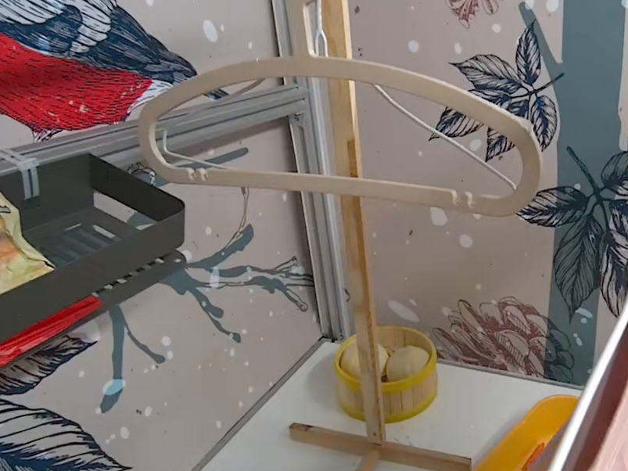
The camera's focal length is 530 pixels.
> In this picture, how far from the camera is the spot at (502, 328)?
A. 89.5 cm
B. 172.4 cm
A. 89.5 cm
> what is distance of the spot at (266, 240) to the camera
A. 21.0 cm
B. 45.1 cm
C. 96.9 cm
C. 96.9 cm
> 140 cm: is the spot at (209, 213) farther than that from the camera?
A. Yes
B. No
B. No
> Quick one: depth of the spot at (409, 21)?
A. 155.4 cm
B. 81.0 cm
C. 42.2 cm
B. 81.0 cm
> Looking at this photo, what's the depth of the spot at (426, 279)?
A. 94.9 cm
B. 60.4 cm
A. 94.9 cm
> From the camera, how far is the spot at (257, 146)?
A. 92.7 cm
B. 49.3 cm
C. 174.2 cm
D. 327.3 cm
A. 92.7 cm
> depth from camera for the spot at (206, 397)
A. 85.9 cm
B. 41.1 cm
A. 85.9 cm
